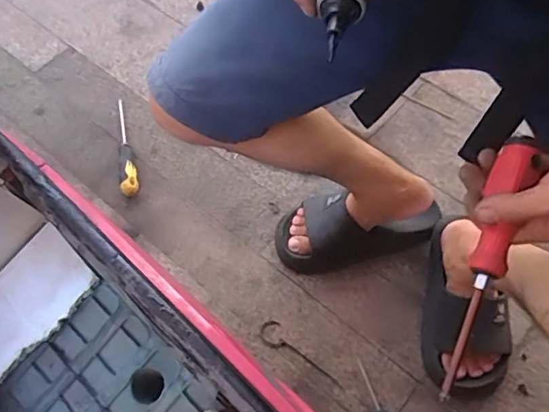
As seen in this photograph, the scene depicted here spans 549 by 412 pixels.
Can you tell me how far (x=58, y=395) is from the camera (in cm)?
56.6

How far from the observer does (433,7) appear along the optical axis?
50.7cm

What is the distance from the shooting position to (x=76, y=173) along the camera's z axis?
0.915 metres

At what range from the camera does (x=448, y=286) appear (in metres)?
0.802

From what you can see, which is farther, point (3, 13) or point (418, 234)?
point (3, 13)

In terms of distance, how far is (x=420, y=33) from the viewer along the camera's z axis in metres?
0.520

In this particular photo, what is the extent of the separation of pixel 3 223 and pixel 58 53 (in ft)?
1.949

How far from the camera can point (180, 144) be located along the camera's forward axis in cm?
96.8

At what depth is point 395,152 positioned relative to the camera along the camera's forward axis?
39.41 inches

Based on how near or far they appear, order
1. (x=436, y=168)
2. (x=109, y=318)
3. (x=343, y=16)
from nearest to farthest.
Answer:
(x=343, y=16) < (x=109, y=318) < (x=436, y=168)

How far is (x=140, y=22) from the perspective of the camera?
1.111 metres

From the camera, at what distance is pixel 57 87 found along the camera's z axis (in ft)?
3.351

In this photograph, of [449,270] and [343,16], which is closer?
[343,16]

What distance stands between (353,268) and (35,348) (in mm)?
493

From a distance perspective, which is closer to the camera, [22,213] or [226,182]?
[22,213]

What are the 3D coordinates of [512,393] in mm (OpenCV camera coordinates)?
(319, 256, 796)

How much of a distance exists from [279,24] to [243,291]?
0.430 meters

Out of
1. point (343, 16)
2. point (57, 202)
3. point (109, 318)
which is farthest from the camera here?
point (109, 318)

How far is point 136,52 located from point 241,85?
59.9 centimetres

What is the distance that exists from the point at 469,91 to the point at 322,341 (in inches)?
21.77

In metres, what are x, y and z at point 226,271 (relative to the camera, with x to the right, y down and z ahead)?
(-0.080, 0.103, 0.864)

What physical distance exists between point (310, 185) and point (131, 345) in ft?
1.495

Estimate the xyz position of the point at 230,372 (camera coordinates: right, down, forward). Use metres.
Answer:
(-0.037, 0.135, 0.446)
